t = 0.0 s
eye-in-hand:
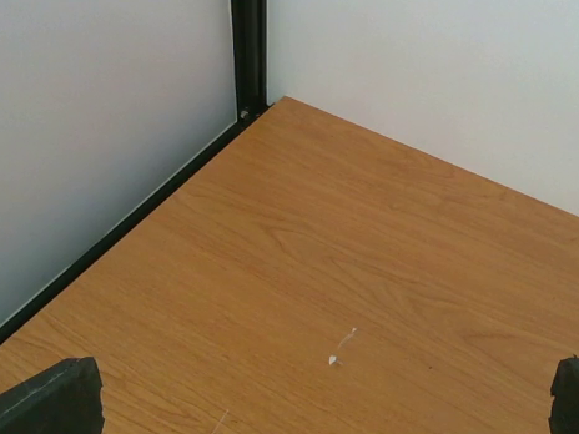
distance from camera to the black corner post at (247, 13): 554 mm.
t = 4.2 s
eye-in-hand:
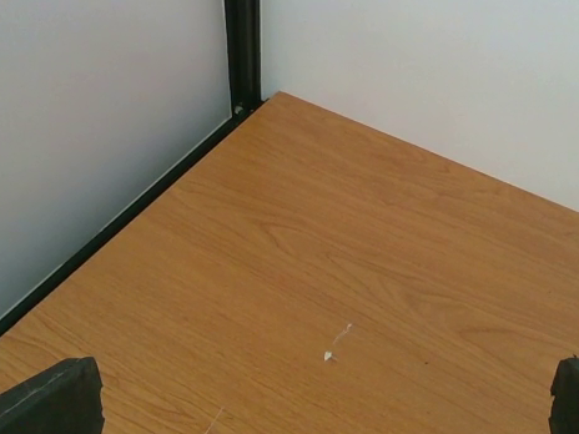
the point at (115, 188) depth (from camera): 524 mm.
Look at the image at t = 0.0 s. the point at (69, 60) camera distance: 409 mm.
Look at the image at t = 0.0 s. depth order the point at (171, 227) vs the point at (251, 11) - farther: The point at (251, 11).
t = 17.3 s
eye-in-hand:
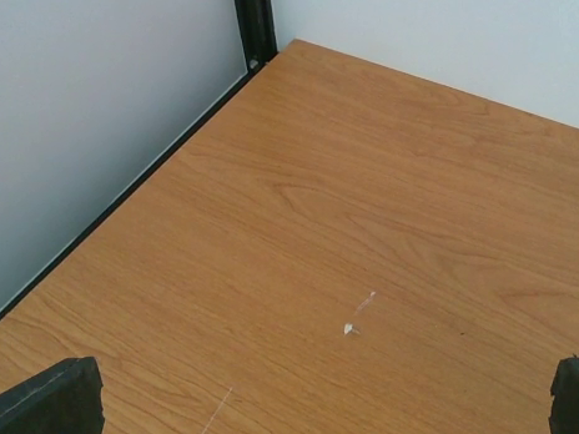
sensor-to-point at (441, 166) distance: 426 mm.
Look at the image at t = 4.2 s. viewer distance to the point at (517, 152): 500 mm.
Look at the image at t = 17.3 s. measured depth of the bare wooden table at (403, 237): 384 mm.
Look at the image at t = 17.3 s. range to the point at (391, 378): 317 mm.
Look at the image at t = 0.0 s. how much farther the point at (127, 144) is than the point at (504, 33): 74 mm.
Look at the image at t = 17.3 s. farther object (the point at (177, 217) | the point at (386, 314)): The point at (177, 217).
